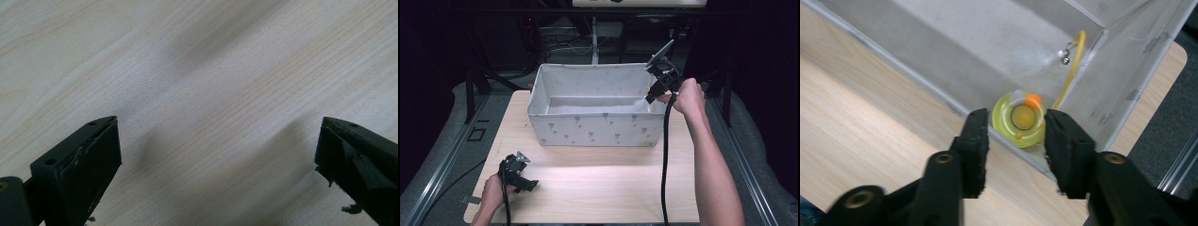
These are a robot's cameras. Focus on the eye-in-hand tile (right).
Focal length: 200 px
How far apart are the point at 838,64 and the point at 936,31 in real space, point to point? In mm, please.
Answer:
approximately 182 mm
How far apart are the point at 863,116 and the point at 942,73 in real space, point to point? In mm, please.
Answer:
approximately 157 mm
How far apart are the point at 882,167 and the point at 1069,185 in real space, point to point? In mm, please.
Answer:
approximately 359 mm
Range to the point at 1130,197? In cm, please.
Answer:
approximately 5.3 cm
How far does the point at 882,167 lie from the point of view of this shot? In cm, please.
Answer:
approximately 34.8 cm
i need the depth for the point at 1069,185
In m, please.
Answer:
approximately 0.078 m
